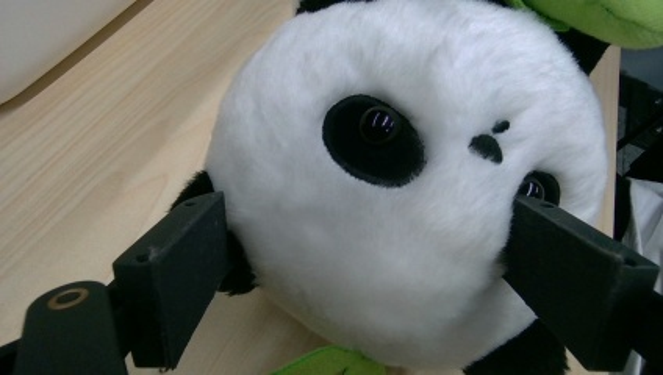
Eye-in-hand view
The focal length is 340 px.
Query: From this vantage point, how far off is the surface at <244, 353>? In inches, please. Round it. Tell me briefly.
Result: Roughly 6 inches from the viewpoint.
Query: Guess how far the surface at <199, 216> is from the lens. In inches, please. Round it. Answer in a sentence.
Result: I'd say 3 inches.
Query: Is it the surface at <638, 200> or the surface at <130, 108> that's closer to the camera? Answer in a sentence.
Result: The closer one is the surface at <130, 108>.
